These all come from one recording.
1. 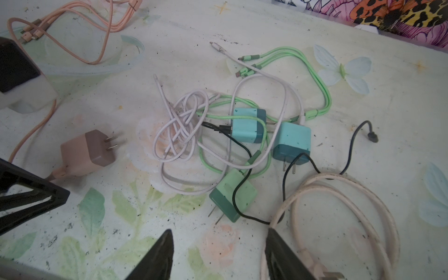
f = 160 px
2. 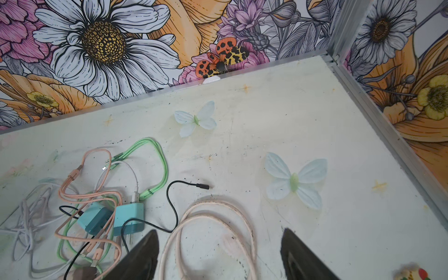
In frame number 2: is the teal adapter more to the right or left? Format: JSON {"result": "left"}
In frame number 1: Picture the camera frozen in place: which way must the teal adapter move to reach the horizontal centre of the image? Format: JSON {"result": "left"}
